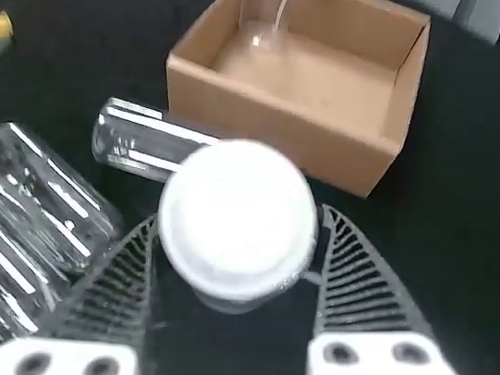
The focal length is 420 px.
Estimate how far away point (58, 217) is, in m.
0.24
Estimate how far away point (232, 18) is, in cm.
36.8
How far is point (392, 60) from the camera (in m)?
0.36
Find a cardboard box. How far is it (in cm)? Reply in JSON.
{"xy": [331, 100], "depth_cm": 33.2}
